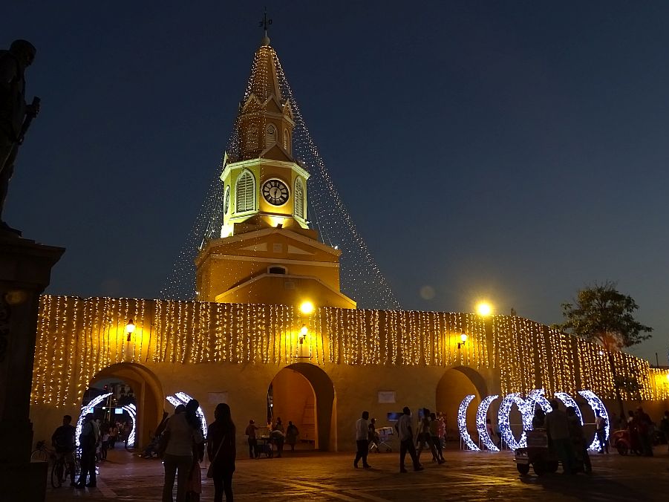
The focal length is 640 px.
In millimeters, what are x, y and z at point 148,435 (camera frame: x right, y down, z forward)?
(-7284, 7205, 24865)

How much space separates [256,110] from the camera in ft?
122

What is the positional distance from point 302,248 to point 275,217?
2.57m

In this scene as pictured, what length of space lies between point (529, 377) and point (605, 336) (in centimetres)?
934

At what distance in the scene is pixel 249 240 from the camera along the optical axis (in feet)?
107

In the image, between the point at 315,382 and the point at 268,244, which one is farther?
the point at 268,244

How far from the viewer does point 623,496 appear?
32.9 ft

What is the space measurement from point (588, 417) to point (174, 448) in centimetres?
2378

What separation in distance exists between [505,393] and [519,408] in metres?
3.51

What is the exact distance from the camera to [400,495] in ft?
33.5

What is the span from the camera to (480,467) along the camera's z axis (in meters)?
15.5

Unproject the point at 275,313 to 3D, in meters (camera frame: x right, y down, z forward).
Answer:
(-2.11, 2.20, 22.73)

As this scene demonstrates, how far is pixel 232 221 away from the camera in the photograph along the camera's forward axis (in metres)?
35.0

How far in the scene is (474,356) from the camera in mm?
25306

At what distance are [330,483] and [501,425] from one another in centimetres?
1258

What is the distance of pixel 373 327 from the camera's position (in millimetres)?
24182

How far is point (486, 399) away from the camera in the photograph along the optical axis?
76.2 ft

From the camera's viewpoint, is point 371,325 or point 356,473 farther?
point 371,325

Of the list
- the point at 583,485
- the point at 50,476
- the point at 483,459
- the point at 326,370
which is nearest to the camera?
the point at 583,485

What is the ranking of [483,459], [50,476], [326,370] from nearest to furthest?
[50,476] < [483,459] < [326,370]

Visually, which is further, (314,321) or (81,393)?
(314,321)

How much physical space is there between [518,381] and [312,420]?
9383mm

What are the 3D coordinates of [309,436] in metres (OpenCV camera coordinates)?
(-1.12, 8.37, 29.00)
